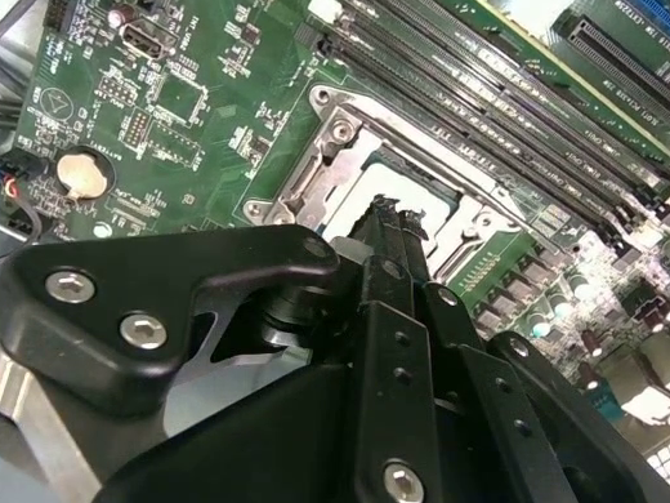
**Question:** From the camera's point of view, is the cpu cover located at (329, 176) or the spot at pixel (258, 401) farther away?
**Answer:** The cpu cover located at (329, 176)

**Question:** The spot at pixel (647, 320) and the spot at pixel (48, 428): which of them is farther from the lens?
**Answer:** The spot at pixel (647, 320)

**Question:** From where the camera stands, is the spot at pixel (494, 50) or the spot at pixel (236, 332) closer?
**Answer:** The spot at pixel (236, 332)

**Question:** depth from camera for the spot at pixel (401, 120)
**Answer:** 0.192 m

**Question:** What's the camera's distance to the spot at pixel (361, 177)?
**Answer:** 0.199 m

**Question:** Measure how far the spot at pixel (48, 428) and the cpu cover located at (329, 176) are from each other.
**Answer:** 0.147 m

